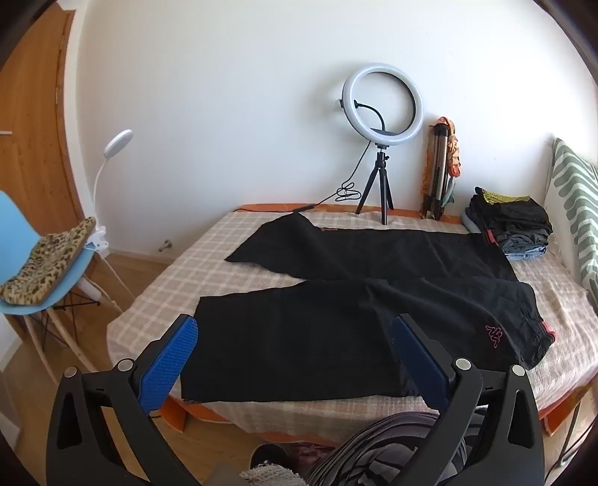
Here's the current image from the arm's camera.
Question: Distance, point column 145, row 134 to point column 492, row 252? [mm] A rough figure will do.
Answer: 1310 mm

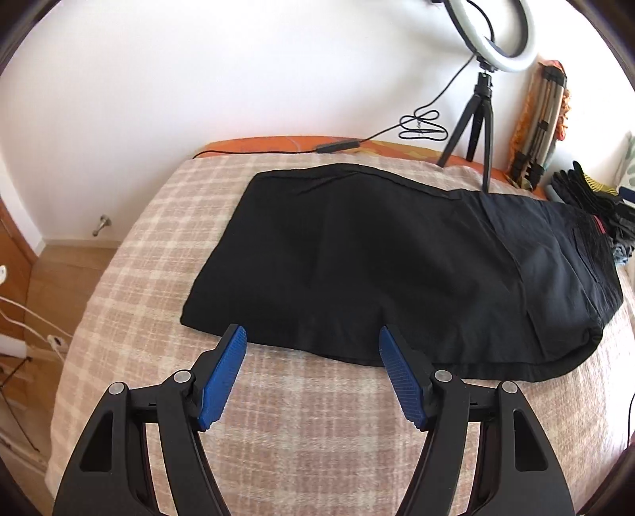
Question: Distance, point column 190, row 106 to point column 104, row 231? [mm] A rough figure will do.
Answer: 608 mm

